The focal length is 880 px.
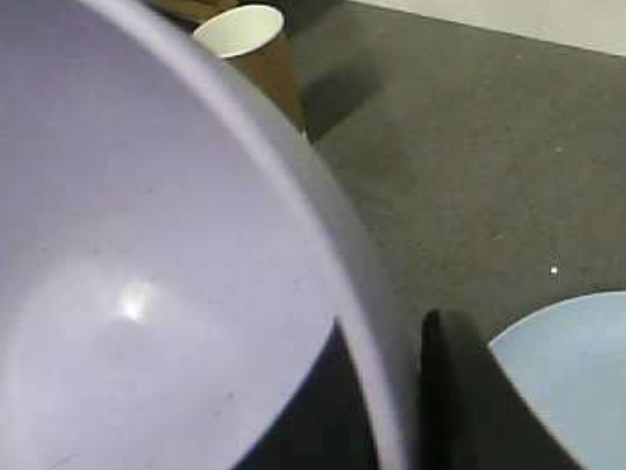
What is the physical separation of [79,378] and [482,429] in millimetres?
103

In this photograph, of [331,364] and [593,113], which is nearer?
[331,364]

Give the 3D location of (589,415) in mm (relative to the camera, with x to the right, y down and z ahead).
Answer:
(167, 110, 529)

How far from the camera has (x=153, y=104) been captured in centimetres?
13.8

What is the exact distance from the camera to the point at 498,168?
0.743m

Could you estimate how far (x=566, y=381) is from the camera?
1.805ft

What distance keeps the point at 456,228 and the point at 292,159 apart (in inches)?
24.21

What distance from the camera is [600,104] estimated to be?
77.3cm

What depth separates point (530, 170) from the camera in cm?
73.2

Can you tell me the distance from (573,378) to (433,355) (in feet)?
1.580

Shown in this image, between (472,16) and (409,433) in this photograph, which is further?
(472,16)

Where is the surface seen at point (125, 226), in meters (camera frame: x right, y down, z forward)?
(-0.033, -0.002, 0.161)

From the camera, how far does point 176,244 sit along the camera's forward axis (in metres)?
0.159

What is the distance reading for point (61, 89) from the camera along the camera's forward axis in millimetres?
143

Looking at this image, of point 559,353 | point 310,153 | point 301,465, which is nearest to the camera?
point 301,465

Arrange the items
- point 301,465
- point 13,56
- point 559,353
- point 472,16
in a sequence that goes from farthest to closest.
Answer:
point 472,16
point 559,353
point 13,56
point 301,465

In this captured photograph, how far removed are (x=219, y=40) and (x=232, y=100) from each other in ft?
2.404

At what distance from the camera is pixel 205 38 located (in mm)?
801

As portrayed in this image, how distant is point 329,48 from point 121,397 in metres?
0.857

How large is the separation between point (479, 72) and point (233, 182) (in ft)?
2.506

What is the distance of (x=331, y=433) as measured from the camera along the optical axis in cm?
8.4

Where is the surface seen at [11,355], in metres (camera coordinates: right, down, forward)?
(-0.055, 0.022, 0.172)

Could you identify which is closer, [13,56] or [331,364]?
[331,364]
